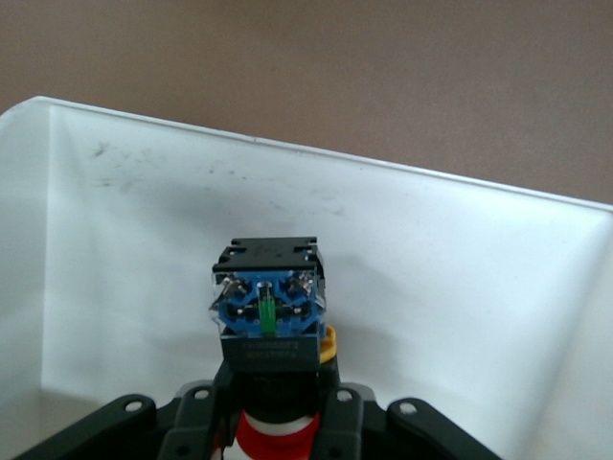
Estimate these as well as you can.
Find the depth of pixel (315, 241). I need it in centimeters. 13.4
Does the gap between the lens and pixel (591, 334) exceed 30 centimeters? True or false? false
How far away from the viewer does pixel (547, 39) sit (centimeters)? 26.1
